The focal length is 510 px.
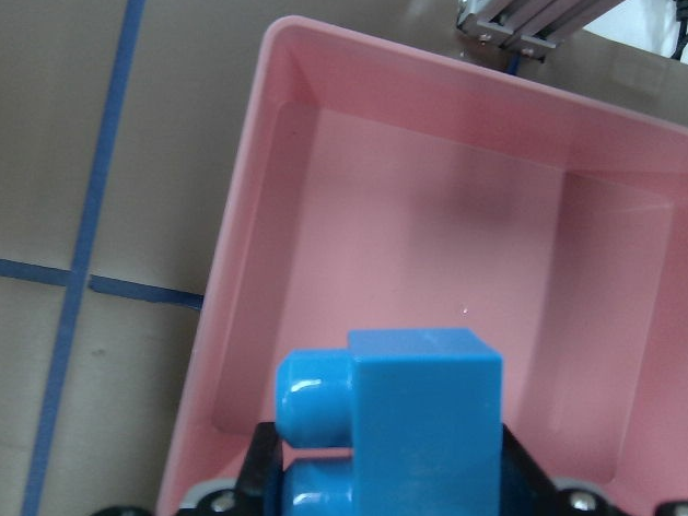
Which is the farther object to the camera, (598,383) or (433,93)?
(598,383)

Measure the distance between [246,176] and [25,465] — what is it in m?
0.23

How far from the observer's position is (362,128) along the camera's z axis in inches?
12.71

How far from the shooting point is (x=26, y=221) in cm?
30.1

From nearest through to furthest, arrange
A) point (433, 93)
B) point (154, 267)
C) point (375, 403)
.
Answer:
point (375, 403) < point (433, 93) < point (154, 267)

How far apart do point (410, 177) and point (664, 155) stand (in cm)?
14.7

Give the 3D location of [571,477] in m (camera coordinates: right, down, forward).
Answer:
(0.162, 0.157, 0.359)

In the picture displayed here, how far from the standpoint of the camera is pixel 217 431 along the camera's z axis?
1.045ft

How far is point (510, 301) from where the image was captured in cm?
34.3

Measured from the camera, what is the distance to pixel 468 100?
0.868 ft

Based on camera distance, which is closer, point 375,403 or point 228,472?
point 375,403

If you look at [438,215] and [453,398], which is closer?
[453,398]

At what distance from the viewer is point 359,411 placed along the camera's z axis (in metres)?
0.12

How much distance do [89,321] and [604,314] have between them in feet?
1.12

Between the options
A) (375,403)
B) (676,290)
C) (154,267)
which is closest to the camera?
(375,403)

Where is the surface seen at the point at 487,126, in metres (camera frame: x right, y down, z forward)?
(0.084, -0.077, 0.295)

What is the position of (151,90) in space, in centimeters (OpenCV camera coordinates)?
(-11.6, -10.1, 30.7)

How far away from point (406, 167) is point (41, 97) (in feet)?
0.73

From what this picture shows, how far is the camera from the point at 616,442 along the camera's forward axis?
0.36m

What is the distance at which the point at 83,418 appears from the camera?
31.2cm

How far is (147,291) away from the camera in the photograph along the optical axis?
0.31 meters

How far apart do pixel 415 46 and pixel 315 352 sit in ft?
0.82
